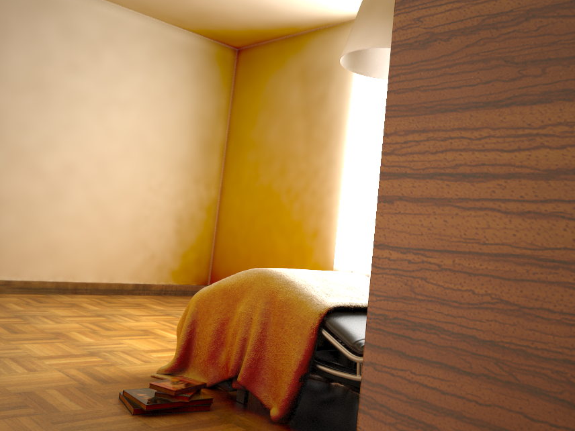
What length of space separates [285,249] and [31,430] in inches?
133

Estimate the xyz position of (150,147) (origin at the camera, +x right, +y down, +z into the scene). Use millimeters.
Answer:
(-1234, -614, 5329)

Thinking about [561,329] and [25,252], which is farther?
[25,252]

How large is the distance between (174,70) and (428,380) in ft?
18.1

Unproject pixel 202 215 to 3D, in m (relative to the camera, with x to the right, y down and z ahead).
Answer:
(-0.82, -0.01, 5.74)

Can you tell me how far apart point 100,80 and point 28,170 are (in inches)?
38.0

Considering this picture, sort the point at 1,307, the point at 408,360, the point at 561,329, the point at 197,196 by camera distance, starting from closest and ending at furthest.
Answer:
the point at 561,329
the point at 408,360
the point at 1,307
the point at 197,196

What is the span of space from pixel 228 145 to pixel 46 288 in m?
2.11

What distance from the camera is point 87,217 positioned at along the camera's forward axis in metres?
4.98

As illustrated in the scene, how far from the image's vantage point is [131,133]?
5.20m

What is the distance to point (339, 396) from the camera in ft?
8.41

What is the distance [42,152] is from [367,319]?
16.1 feet

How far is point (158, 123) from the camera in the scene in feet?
17.6

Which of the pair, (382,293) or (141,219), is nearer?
(382,293)

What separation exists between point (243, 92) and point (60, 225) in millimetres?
2109

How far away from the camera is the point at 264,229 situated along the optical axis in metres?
5.32

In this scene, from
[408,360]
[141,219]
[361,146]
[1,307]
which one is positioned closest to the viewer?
[408,360]

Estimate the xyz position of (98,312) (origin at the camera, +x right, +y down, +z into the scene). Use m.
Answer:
(-1.28, 0.66, 4.13)

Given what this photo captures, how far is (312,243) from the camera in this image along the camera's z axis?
4862 mm

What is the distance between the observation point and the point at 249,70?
5732 millimetres

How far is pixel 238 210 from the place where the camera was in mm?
5626

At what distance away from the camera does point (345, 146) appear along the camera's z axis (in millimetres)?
4695

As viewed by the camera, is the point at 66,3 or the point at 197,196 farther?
the point at 197,196
